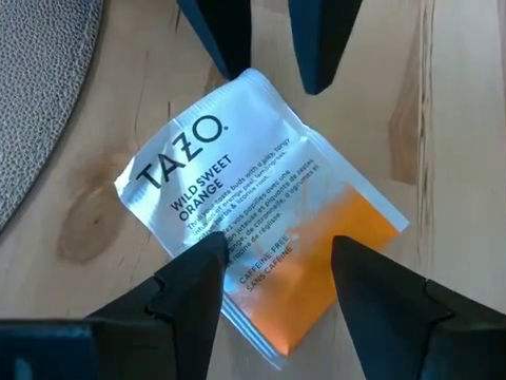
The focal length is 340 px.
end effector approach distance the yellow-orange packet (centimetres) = 1.2
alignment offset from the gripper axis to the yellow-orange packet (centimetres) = left by 1.5, up by 2.3
